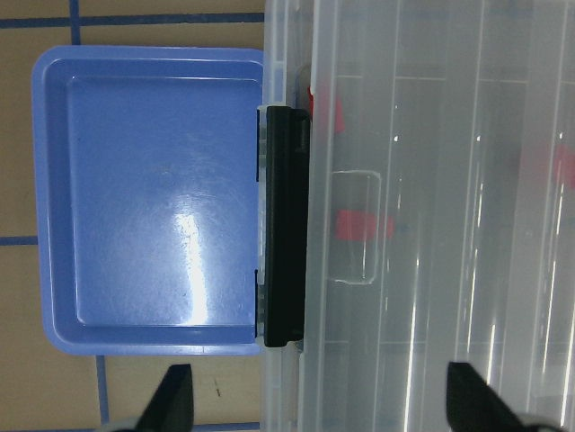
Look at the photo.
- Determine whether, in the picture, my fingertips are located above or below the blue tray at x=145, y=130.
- below
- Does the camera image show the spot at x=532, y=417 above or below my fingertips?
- below
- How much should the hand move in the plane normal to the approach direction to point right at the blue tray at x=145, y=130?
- 17.4 cm left, then 12.1 cm up
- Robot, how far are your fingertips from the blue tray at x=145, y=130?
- approx. 38.3 cm
